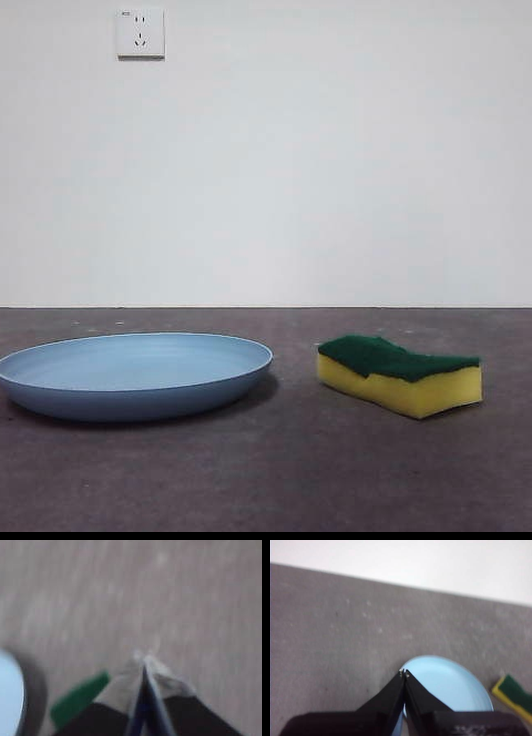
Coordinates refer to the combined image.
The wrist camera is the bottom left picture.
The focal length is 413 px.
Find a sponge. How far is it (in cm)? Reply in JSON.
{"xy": [78, 698], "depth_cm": 38.9}
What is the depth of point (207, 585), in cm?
46.2
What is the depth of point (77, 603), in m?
0.539
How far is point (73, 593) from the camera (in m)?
0.556
